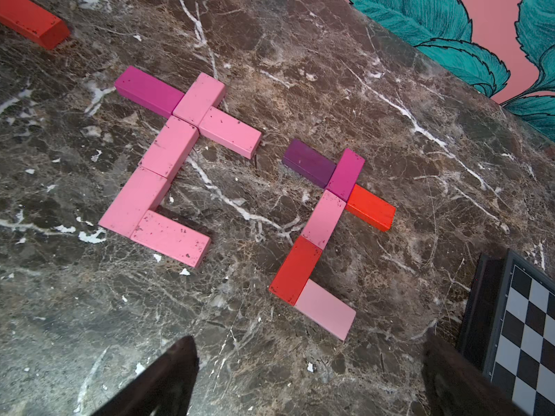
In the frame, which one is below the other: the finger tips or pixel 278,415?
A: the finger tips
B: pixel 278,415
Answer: B
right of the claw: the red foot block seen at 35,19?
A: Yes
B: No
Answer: B
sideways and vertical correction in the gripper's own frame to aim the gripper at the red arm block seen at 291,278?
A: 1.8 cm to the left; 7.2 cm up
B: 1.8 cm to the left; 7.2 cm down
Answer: B
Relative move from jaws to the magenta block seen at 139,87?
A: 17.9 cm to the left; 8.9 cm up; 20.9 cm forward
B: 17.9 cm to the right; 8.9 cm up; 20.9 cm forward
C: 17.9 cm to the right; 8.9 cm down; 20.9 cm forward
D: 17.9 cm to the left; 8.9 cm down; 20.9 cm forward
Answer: A
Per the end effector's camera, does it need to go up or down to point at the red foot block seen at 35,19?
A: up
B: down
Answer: A
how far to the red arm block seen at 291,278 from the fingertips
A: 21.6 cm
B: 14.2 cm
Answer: B
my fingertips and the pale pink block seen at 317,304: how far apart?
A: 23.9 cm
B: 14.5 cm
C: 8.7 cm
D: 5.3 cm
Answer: B
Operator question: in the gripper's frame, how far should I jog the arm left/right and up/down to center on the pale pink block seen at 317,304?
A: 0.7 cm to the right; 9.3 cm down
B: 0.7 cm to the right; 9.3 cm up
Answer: A
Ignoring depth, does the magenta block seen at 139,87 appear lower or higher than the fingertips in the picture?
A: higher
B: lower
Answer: A
